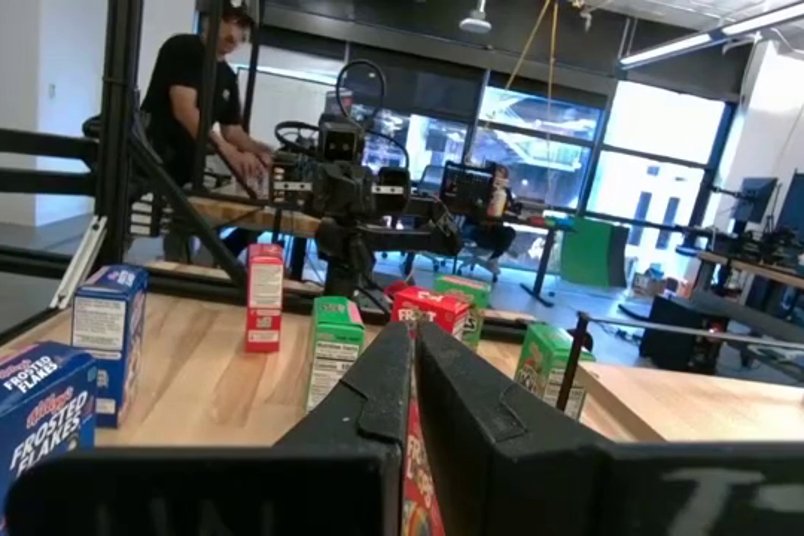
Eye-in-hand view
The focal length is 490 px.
**Give the lateral move that would center the gripper on the green box at <548, 341>.**
Right by 15 cm

**Along the gripper's forward direction, how far do the fingertips have left to the green box at <548, 341>?**
30 cm

**I need the distance from the fingertips to the blue cereal box at <112, 292>.**
35 cm

